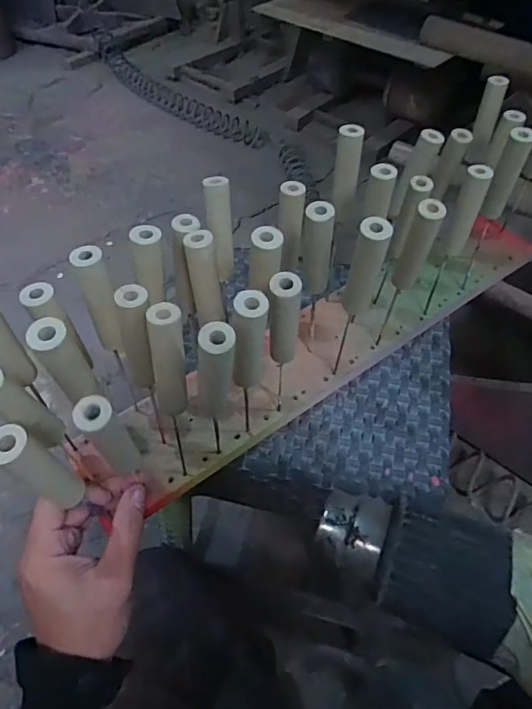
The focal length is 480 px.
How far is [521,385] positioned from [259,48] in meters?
2.080

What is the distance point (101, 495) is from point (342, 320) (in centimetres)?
26.8

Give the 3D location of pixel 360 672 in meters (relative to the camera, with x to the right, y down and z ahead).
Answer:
(0.139, 0.467, 0.739)

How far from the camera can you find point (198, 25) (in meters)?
2.404

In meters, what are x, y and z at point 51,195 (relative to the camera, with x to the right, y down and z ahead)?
(-0.669, -0.498, 1.488)

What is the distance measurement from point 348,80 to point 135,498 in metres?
1.716

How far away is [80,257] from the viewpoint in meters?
0.291

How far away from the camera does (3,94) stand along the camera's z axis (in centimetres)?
199.5

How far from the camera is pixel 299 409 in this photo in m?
0.437

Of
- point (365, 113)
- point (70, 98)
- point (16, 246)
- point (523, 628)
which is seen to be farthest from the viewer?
point (70, 98)

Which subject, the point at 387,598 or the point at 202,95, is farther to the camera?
the point at 202,95

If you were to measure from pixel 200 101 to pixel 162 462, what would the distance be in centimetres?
165.7

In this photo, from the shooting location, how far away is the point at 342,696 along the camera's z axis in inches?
28.85

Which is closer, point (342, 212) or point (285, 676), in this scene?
point (342, 212)

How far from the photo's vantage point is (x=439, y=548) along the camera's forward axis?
0.730ft

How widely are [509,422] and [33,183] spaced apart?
150.8 centimetres

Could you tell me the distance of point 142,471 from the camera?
1.291ft

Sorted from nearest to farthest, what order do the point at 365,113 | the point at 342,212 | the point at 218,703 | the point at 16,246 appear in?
1. the point at 342,212
2. the point at 218,703
3. the point at 16,246
4. the point at 365,113

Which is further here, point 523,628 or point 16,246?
point 16,246

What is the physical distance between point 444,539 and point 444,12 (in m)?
1.649

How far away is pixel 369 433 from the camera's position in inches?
17.42

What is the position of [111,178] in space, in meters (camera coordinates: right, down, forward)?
(-0.488, -0.560, 1.508)

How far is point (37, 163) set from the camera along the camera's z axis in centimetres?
162.2
